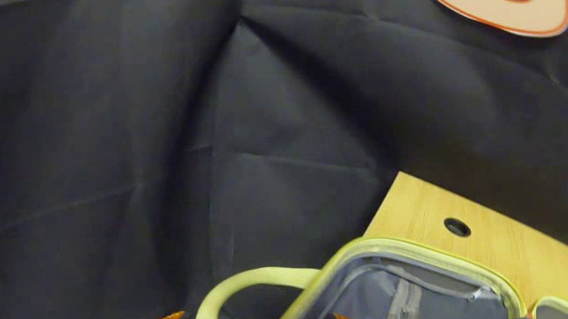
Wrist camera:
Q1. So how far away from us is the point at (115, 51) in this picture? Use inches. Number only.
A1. 16.1

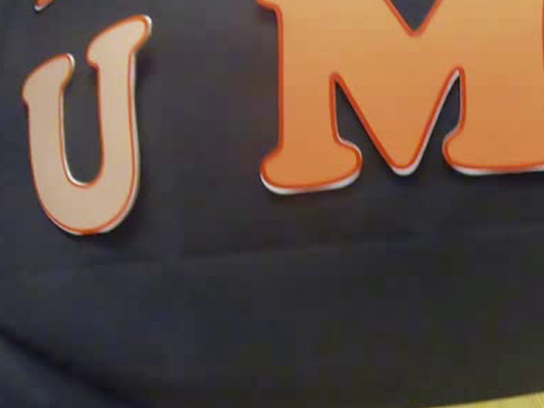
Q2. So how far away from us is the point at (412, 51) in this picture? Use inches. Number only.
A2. 16.9

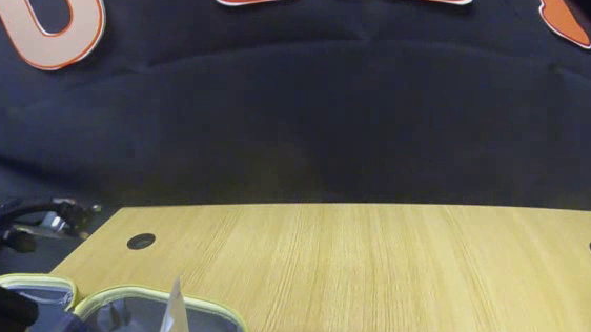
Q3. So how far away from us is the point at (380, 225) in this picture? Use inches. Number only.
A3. 21.1

